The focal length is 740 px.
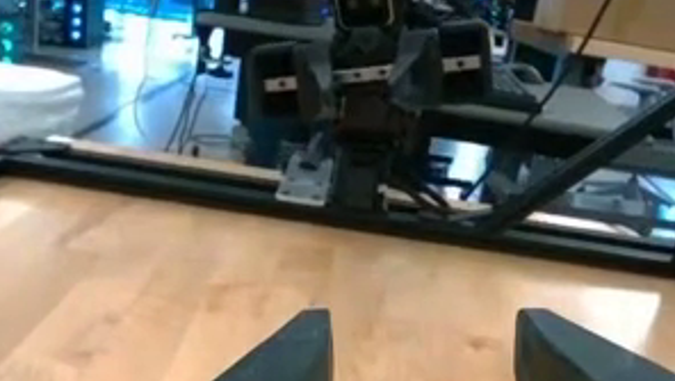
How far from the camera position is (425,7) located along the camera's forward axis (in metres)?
0.654

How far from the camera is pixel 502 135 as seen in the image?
1247 mm

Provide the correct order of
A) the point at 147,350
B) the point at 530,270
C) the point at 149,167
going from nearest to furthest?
the point at 147,350 → the point at 530,270 → the point at 149,167

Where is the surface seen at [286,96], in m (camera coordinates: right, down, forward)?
(-0.041, -0.075, 0.602)

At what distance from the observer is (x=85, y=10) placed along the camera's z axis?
5.263 m

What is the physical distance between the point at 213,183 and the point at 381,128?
8.06 inches

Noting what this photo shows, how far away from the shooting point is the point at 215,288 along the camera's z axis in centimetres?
58.4

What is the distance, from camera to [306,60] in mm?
580

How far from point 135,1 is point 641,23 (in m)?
3.849

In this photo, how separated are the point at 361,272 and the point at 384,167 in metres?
0.147

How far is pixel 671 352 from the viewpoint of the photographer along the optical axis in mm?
592

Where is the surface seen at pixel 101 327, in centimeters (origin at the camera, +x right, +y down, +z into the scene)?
(-16.0, 9.3, 50.1)

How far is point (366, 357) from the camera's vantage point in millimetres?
515

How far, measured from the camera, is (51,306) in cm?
51.6

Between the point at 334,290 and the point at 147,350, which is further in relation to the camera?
the point at 334,290

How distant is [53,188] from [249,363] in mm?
724

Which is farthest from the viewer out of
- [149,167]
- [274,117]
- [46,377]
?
[149,167]

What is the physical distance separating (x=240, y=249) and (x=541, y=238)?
321mm

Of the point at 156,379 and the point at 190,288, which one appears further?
the point at 190,288

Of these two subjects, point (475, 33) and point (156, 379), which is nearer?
point (156, 379)

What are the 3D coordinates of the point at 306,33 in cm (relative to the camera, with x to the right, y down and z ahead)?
(-5.3, -27.2, 130.3)

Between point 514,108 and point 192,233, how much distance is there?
74.4 cm

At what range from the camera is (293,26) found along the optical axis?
4.293 feet
